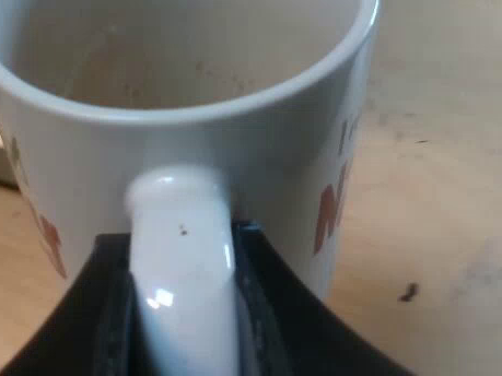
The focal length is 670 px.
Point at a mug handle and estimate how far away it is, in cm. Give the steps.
Position in the image: (181, 256)
Opposite edges: (133, 275), (234, 268)
Size in pixels = √((234 − 133)² + (275 − 268)²) = 101 px
Actual size ≈ 1.5 cm
Distance = focal length × actual size / size in pixels = 670 × 1.5 / 101 = 10.0 cm
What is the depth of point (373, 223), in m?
0.387
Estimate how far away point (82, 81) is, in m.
0.172
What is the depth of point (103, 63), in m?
0.174
